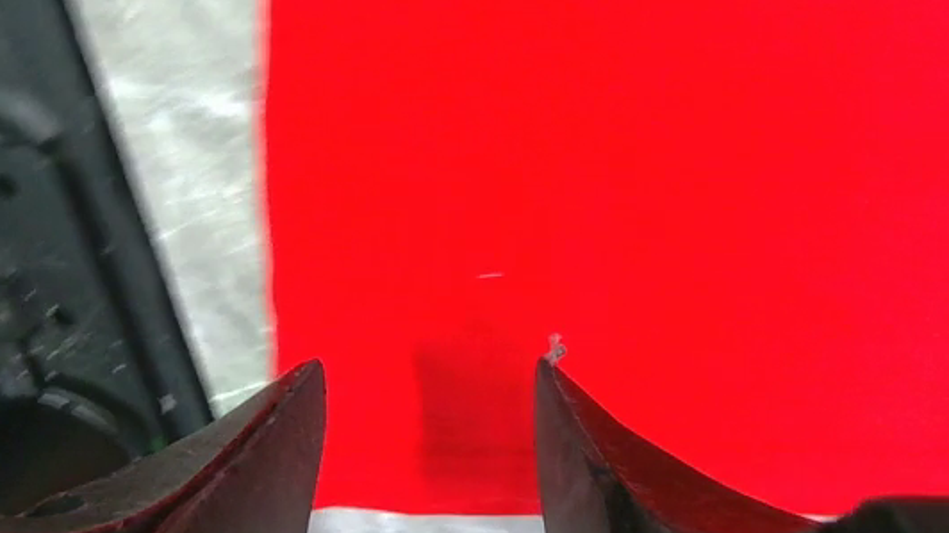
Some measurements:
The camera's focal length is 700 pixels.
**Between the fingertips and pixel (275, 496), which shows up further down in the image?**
pixel (275, 496)

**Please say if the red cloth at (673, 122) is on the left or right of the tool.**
right

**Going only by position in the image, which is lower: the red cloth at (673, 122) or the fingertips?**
the fingertips

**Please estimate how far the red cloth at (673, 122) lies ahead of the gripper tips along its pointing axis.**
roughly 6.4 centimetres

